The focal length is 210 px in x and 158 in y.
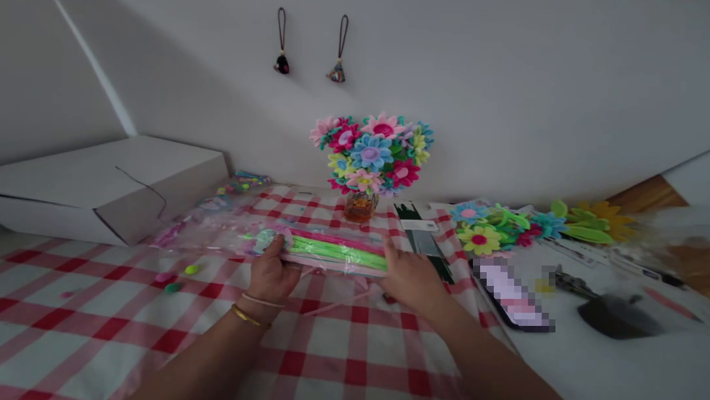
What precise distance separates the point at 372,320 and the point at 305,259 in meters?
0.178

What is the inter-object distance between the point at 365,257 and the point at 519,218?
38.7 centimetres

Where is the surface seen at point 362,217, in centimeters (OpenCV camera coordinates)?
(1.7, 6.1, 54.9)

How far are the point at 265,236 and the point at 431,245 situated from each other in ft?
1.327

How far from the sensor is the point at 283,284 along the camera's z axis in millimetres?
283

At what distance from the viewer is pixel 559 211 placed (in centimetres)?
67.8

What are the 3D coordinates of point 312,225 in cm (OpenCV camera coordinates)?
(-11.3, 8.9, 53.6)

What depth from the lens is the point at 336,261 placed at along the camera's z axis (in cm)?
30.9

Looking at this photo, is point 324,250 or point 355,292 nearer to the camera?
point 324,250

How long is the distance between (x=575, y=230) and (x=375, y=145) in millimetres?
721

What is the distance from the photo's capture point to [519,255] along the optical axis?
0.545 meters

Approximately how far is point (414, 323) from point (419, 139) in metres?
0.430

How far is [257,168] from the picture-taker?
677 mm

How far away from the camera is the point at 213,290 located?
34.0 cm

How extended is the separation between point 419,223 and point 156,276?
1.987 ft

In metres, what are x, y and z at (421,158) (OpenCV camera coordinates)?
(0.130, -0.108, 0.411)

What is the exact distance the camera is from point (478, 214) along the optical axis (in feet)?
1.565

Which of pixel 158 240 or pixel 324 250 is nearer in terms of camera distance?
pixel 324 250

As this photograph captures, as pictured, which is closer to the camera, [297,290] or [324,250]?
[324,250]

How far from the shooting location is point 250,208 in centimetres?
54.5

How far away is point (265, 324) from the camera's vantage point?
25.6 cm
